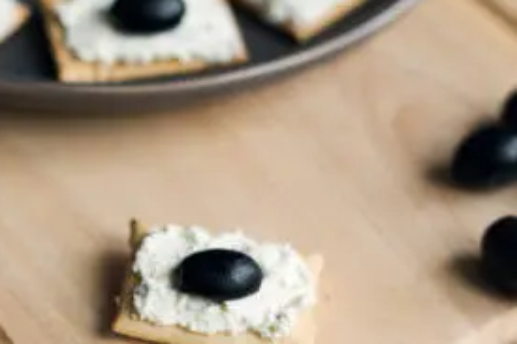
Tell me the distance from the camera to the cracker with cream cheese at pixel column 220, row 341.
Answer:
about 560mm
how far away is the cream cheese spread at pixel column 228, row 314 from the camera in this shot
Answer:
about 559mm
